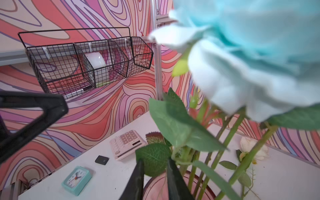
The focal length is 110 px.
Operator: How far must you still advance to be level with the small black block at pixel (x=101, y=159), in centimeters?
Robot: 22.8
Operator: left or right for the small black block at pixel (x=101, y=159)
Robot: left
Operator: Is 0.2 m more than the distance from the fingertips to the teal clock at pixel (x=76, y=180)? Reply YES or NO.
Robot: NO.
